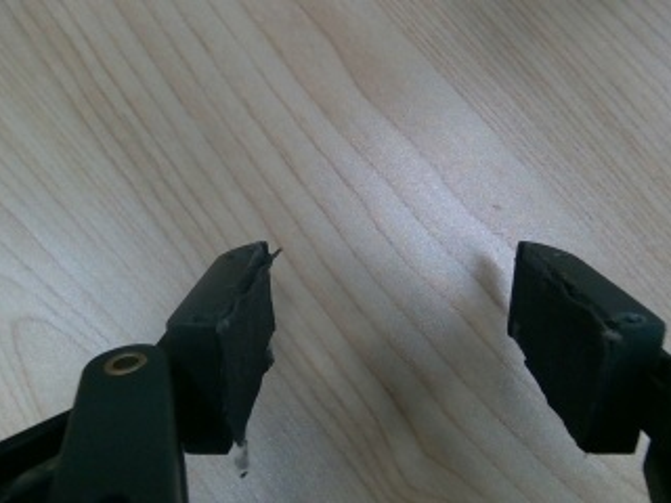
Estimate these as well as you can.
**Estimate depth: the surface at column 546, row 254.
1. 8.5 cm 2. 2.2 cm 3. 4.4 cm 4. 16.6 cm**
1. 8.5 cm

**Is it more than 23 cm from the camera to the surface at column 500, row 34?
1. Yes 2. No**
2. No

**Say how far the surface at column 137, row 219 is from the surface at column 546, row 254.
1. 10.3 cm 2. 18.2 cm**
1. 10.3 cm

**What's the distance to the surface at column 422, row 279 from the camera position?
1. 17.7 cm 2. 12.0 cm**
2. 12.0 cm

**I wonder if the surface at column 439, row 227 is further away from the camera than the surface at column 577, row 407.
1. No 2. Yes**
2. Yes

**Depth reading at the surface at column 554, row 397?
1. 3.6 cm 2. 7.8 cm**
2. 7.8 cm

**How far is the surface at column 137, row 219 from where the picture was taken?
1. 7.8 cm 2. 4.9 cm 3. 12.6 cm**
3. 12.6 cm

